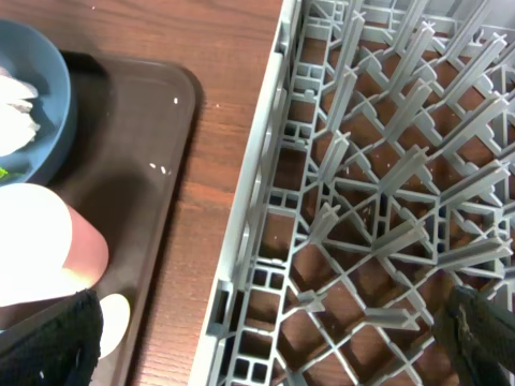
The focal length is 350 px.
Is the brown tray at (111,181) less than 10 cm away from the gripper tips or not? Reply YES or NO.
NO.
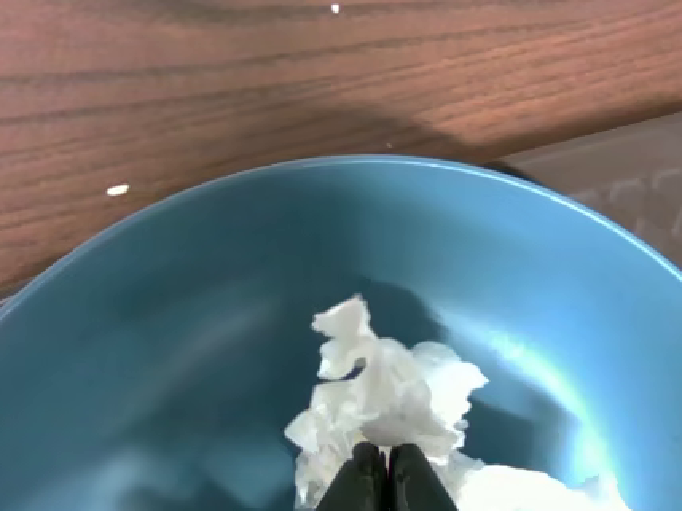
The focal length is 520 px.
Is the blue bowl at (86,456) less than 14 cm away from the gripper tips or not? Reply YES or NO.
YES.
